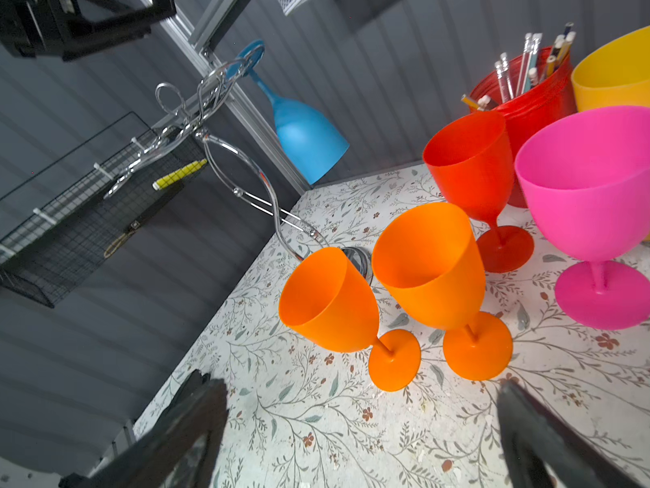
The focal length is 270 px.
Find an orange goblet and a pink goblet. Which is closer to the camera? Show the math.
Orange goblet: at (428, 266), depth ≈ 27.1 cm
Pink goblet: at (593, 165), depth ≈ 21.9 cm
Comparison: 21.9 < 27.1
Answer: pink goblet
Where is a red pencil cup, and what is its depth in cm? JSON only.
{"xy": [547, 102], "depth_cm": 29.2}
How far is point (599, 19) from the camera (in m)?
0.369
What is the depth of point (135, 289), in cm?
63.6
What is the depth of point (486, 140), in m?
0.300
